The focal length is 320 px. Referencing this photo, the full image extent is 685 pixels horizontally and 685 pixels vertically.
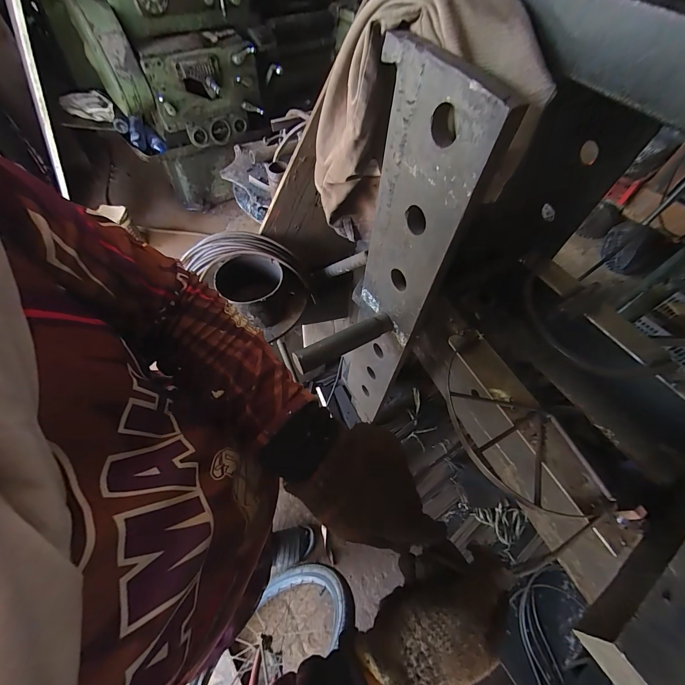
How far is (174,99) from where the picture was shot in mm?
1514

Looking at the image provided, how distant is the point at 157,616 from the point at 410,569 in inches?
8.26

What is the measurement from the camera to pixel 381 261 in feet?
1.47

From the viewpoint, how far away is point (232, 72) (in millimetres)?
1512

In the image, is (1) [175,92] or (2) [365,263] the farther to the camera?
(1) [175,92]

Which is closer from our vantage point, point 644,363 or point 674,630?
point 674,630

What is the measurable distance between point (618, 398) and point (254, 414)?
1.784 ft

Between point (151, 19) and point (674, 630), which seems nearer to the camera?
point (674, 630)

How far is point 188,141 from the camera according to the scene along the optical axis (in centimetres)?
171.4

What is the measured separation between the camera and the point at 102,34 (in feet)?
4.08

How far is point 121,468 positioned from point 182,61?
6.230 ft

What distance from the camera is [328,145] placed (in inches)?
15.49

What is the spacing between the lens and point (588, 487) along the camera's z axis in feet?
1.14

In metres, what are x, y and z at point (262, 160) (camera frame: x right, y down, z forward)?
(-0.214, -0.487, 0.857)

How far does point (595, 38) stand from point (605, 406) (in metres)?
0.50

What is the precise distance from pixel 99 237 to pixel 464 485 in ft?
3.04

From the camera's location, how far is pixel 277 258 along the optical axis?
55.3 centimetres

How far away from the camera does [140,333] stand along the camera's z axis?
0.27 metres

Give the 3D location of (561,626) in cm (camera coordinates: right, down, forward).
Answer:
(49.3, 63.8, 72.0)

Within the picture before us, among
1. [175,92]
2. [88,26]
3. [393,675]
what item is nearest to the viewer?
[393,675]

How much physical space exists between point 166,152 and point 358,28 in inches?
71.82

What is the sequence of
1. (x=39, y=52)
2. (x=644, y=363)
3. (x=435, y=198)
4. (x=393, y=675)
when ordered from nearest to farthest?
(x=393, y=675) < (x=435, y=198) < (x=644, y=363) < (x=39, y=52)

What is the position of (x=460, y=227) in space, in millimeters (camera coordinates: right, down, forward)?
(111, -108, 300)
